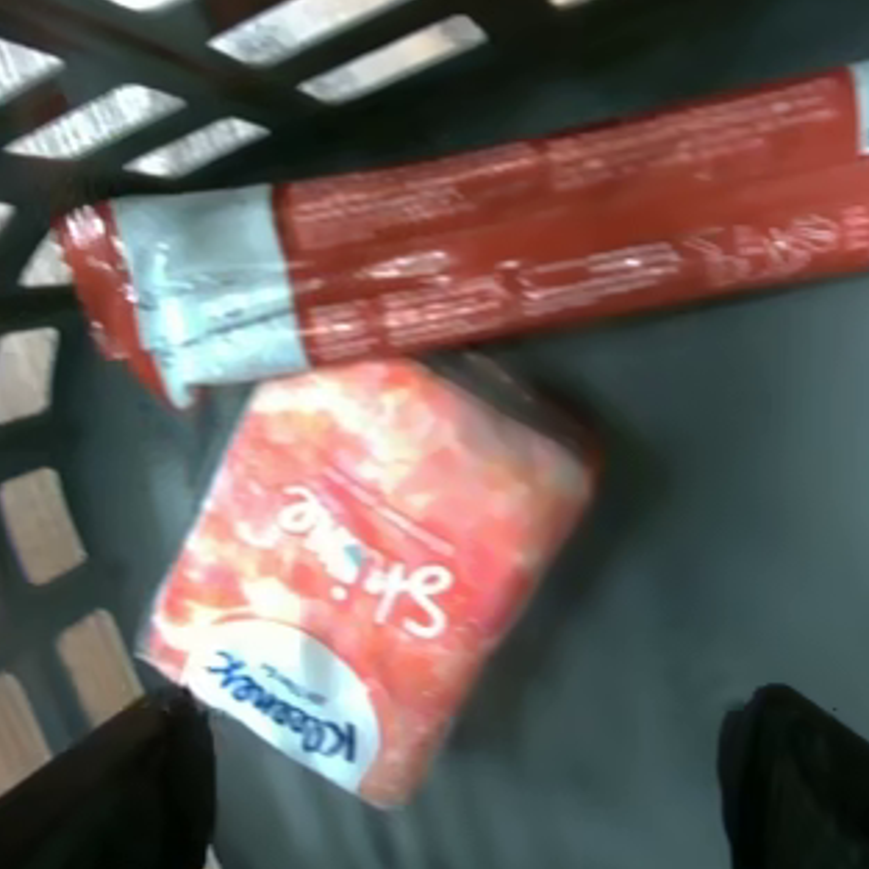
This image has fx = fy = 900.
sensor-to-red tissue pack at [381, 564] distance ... 143 millimetres
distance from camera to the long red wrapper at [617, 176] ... 127 millimetres
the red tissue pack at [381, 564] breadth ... 53 millimetres
